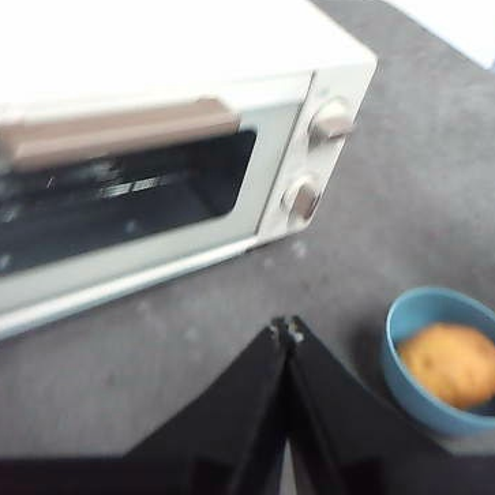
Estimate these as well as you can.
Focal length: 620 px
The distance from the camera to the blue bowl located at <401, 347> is 49.7 cm.
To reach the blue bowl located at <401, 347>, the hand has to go right.
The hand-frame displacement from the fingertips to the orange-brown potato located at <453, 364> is 12.6 cm to the right, 20.3 cm down and 29.7 cm forward.
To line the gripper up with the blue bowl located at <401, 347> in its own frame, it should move 9.2 cm to the right and 20.4 cm down.
